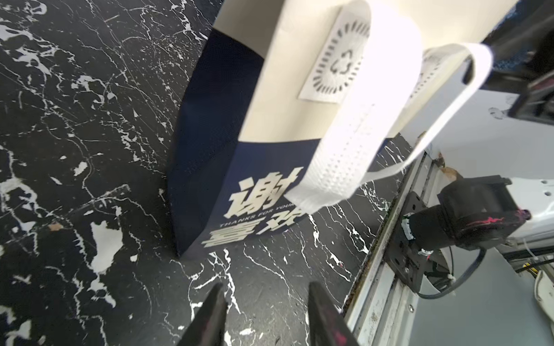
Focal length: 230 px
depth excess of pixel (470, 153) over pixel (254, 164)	18.9 in
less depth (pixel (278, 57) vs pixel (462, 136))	pixel (278, 57)
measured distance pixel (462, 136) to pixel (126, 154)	28.4 in
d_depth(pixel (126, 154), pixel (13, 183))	2.2 in
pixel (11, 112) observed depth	7.8 in
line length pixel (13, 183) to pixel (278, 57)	9.5 in
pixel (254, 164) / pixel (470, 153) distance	27.3 in
